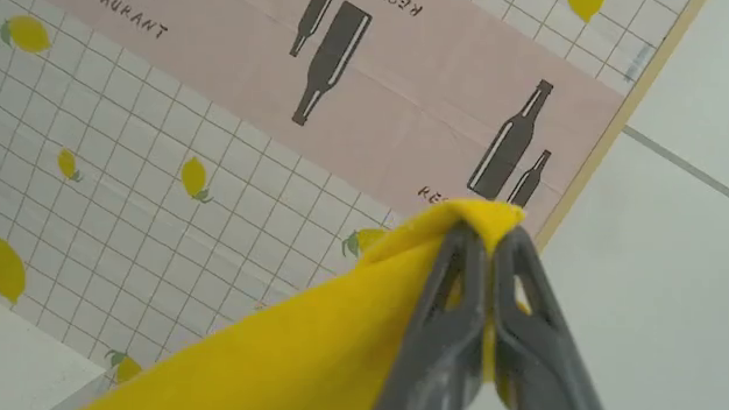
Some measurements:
Question: Given the spot at pixel (693, 381) and the spot at pixel (425, 177), return the one closer to the camera.
Options: the spot at pixel (693, 381) | the spot at pixel (425, 177)
Answer: the spot at pixel (425, 177)

Question: Range to the spot at pixel (685, 161)?
Options: 3596 millimeters | 885 millimeters | 1784 millimeters | 7251 millimeters
Answer: 885 millimeters

Question: what is distance between the spot at pixel (425, 177) and the spot at pixel (693, 381)
Options: 255 millimeters | 621 millimeters | 398 millimeters | 163 millimeters
Answer: 621 millimeters

Question: Say the depth of the spot at pixel (587, 254).
Options: 948 millimeters | 1577 millimeters
Answer: 948 millimeters

Question: what depth is the spot at pixel (26, 146) at
Options: 949 millimeters | 311 millimeters | 1656 millimeters | 544 millimeters
Answer: 949 millimeters

Question: What's the range from the camera to the spot at pixel (35, 384)?
Options: 468 millimeters | 3511 millimeters | 916 millimeters | 1794 millimeters
Answer: 916 millimeters

Question: How far is the spot at pixel (685, 161) located from the spot at pixel (35, 384)?
Options: 1479 millimeters | 753 millimeters | 1055 millimeters
Answer: 1055 millimeters

Question: Depth to the spot at pixel (720, 34), please.
Options: 518 millimeters | 835 millimeters | 322 millimeters | 1344 millimeters
Answer: 835 millimeters

